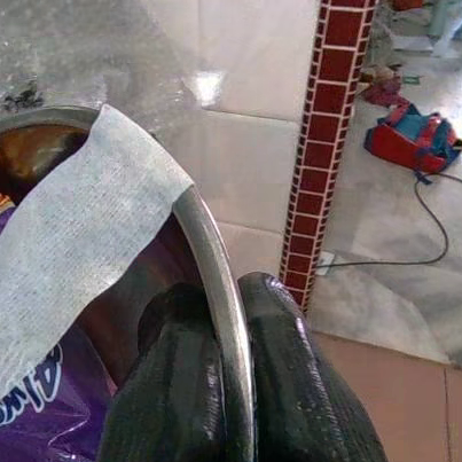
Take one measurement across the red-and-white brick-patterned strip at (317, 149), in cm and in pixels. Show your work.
True span ≈ 7.1 cm
Edges: (298, 146), (340, 154)
Span in pixels = √((340 − 298)² + (154 − 146)²) = 43 px
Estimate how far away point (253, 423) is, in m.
0.066
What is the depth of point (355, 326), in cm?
106.2
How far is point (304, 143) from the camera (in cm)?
77.7
